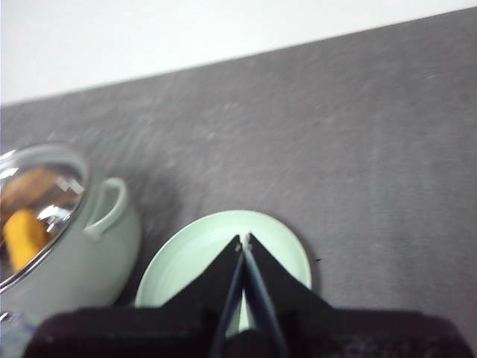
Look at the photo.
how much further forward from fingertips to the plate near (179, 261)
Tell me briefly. Approx. 9.5 inches.
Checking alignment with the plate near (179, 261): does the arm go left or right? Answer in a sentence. I'd say left.
